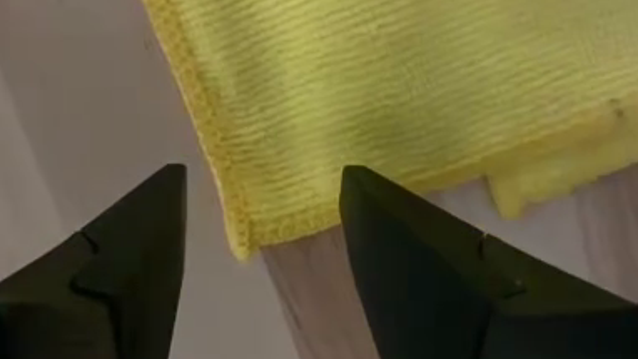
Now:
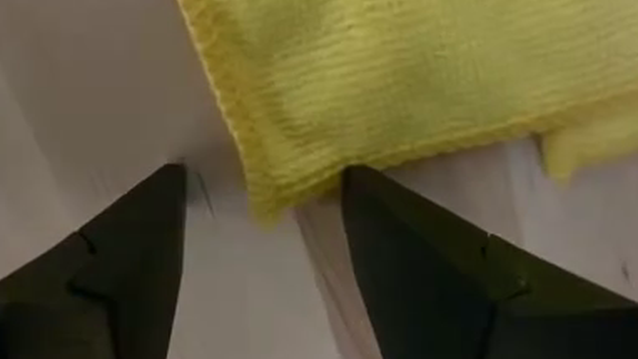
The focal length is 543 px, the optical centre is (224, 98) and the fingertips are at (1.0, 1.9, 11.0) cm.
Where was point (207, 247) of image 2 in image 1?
[191, 282]
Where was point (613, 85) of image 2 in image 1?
[545, 126]
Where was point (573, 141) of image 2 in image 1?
[518, 181]
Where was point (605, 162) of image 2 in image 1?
[548, 201]
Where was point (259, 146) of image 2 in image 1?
[236, 184]
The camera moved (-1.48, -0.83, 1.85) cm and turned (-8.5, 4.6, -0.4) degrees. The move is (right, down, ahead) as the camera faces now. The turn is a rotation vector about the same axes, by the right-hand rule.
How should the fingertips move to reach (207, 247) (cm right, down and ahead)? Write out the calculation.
In image 1: (191, 282)
Lens distortion: small
Without the rotation = (191, 282) rotated by (8.5, -4.6, 0.4) degrees = (148, 197)
Shift in x = 148 - 207 = -59 px
Pixels from centre = 148 - 224 = -76 px
Depth = (focal length * move right - pixels from centre * move ahead) / shift = (543 * (-1.48) - (-76) * 1.85) / (-59) = (-803.64 - (-140.6)) / (-59) = -663.04 / (-59) = 11.2 cm
Right of the camera = (x - centre x) * depth / focal length = (207 - 224) * 11.2 / 543 = -0.4 cm
Down from the camera = (y - centre y) * depth / focal length = (247 - 98) * 11.2 / 543 = 3.1 cm
From the fingertips = (right, down, depth) - fingertips = (-0.4, 3.1, 11.2) - (1.0, 1.9, 11.0) = (-1.4, 1.2, 0.2) cm
Is that point where the fingertips would close? maybe
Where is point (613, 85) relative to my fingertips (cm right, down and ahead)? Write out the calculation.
In image 1: (545, 126)
Lens distortion: small
Without the rotation = (545, 126) rotated by (8.5, -4.6, 0.4) degrees = (490, 48)
Shift in x = 490 - 613 = -123 px
Pixels from centre = 490 - 224 = 266 px
Depth = (focal length * move right - pixels from centre * move ahead) / shift = (543 * (-1.48) - 266 * 1.85) / (-123) = (-803.64 - 492.1) / (-123) = -1295.74 / (-123) = 10.5 cm
Right of the camera = (x - centre x) * depth / focal length = (613 - 224) * 10.5 / 543 = 7.5 cm
Down from the camera = (y - centre y) * depth / focal length = (85 - 98) * 10.5 / 543 = -0.3 cm
From the fingertips = (right, down, depth) - fingertips = (7.5, -0.3, 10.5) - (1.0, 1.9, 11.0) = (6.5, -2.2, -0.5) cm
Is that point where the fingertips would close? no
